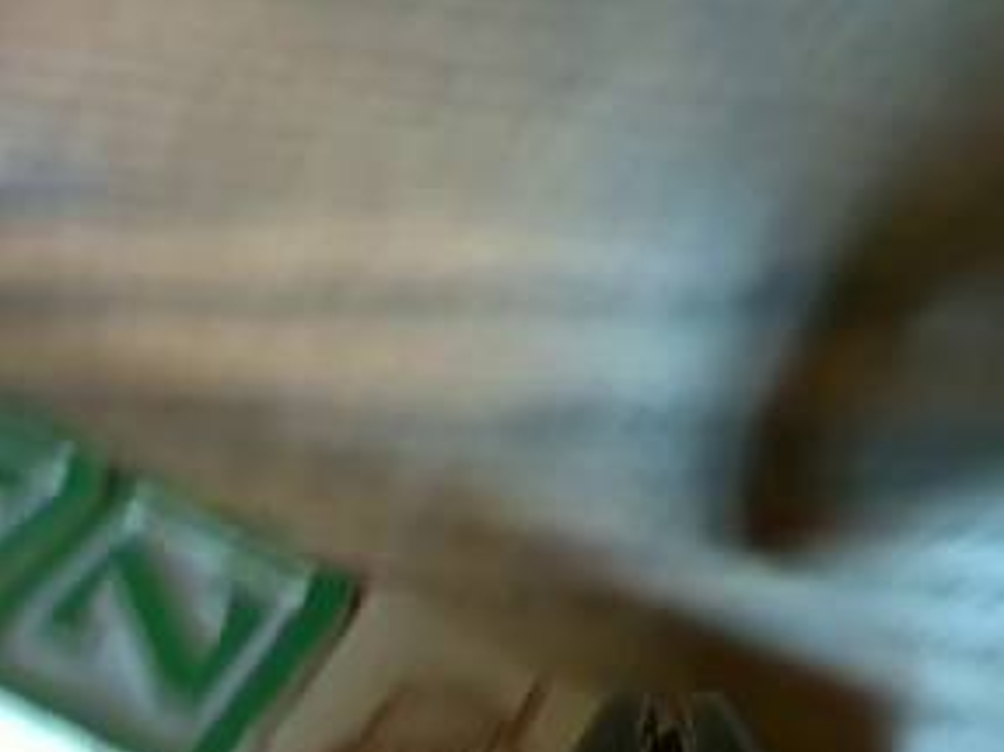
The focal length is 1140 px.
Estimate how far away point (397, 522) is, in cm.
11.9
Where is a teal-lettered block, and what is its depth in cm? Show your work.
Pixel: (159, 624)
Edge pixels: (30, 556), (280, 690)
Size in pixels = √((280 - 30)² + (690 - 556)²) = 284 px
True size ≈ 3.0 cm
Distance = focal length × true size / size in pixels = 1140 × 3.0 / 284 = 12.0 cm
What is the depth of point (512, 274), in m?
0.097
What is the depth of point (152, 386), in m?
0.119
